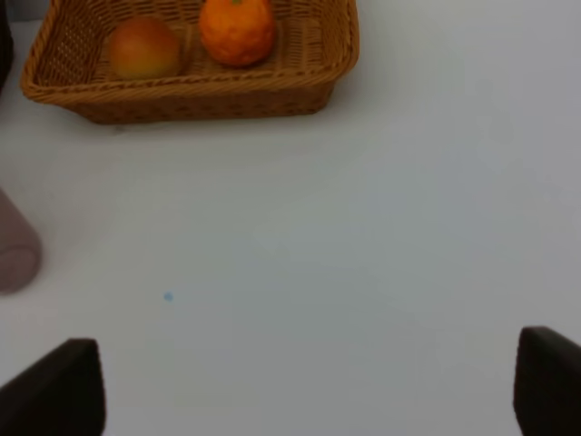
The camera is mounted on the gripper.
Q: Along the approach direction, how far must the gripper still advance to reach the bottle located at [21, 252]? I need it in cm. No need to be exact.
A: roughly 28 cm
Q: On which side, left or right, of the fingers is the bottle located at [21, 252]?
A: left
